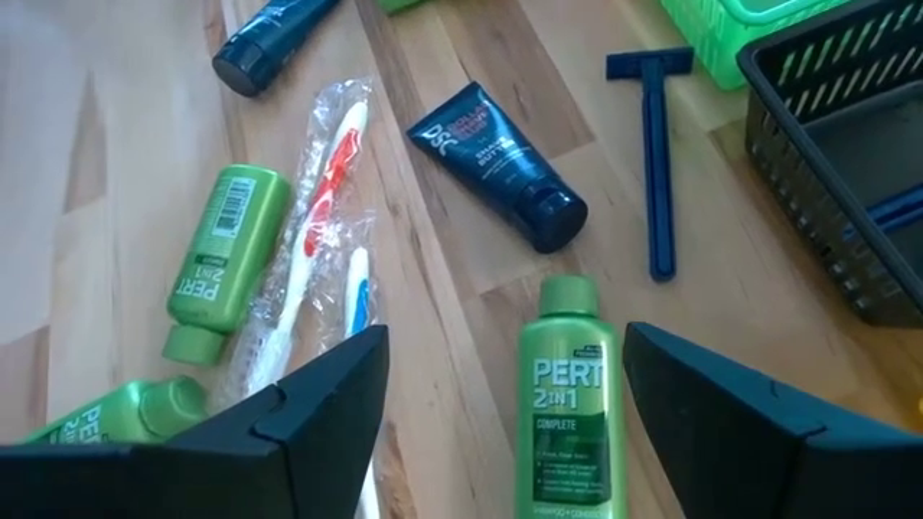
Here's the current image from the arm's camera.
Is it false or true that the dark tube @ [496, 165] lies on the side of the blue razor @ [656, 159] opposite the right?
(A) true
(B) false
(A)
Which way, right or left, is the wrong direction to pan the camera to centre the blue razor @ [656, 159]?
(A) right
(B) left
(B)
